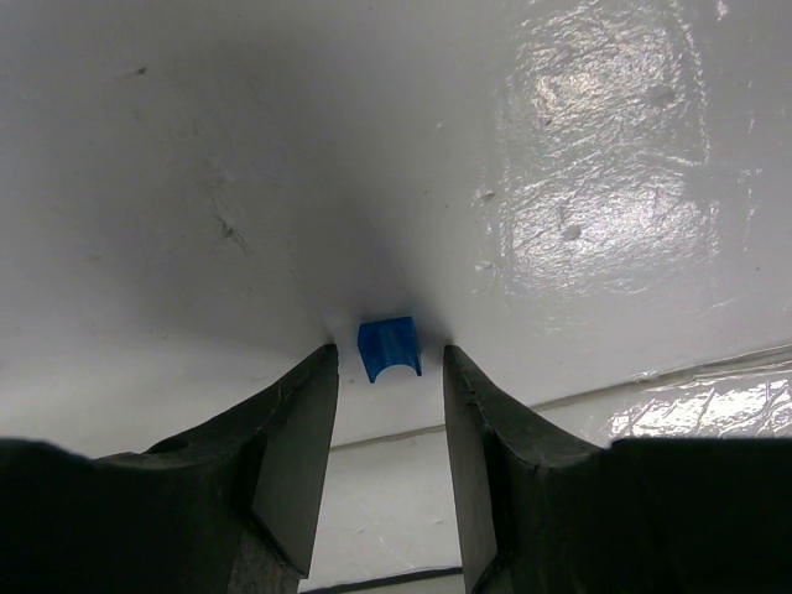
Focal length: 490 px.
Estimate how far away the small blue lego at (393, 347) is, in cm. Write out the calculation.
Real span: about 1.7 cm
Edge pixels: (361, 353), (418, 344)
Apparent span = sqrt((418 - 361)^2 + (353 - 344)^2) = 58 px
Depth = focal length * real span / apparent span = 490 * 1.7 / 58 = 14.4 cm
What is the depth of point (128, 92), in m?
0.108
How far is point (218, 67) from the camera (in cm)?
10.6
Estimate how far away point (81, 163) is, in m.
0.116
